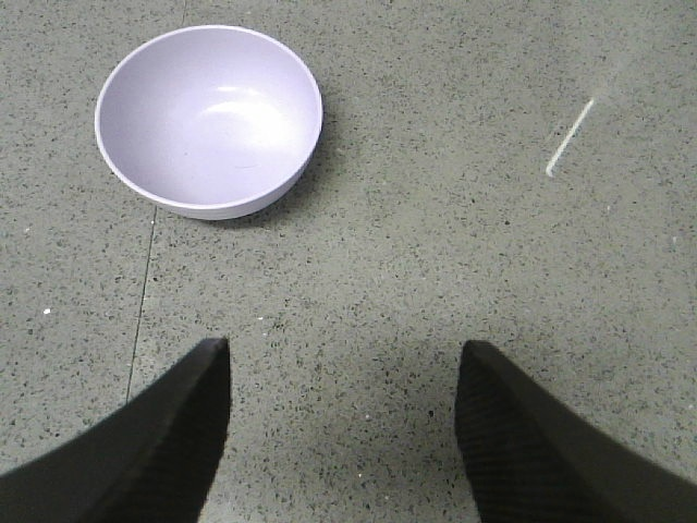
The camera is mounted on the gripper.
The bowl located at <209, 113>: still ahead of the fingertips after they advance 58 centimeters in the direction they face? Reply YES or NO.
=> NO
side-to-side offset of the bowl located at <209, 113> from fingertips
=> Roughly 9.1 centimeters left for the bowl located at <209, 113>.
